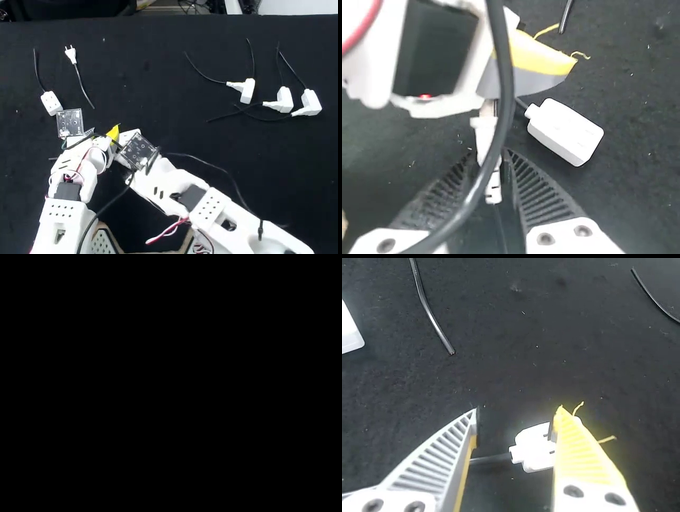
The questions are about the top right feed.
What's the spatial distance between the spot at pixel column 560, row 72 and the white plug at column 482, row 135, in inches?
Roughly 1.9 inches
does the camera sit more than 7.2 inches from the white plug at column 482, row 135
No
Compare the depth of the spot at pixel column 575, row 149 and the spot at pixel column 367, row 92; which is closer to the camera?
The spot at pixel column 367, row 92
Distance, the spot at pixel column 367, row 92 to the spot at pixel column 575, row 149, in inches?
Roughly 4.9 inches
Judging by depth only, is the spot at pixel column 509, row 157 nearer to the viewer than the spot at pixel column 466, row 202?
No
which one is more distant the spot at pixel column 560, row 72 or the spot at pixel column 595, row 52
The spot at pixel column 595, row 52
Estimate how far from the lens the spot at pixel column 640, row 220 is. Answer in inches.
Roughly 6.4 inches
Give an estimate of the distance between the spot at pixel column 595, row 52 and the spot at pixel column 466, row 202. Answer in inches.
Roughly 7.4 inches
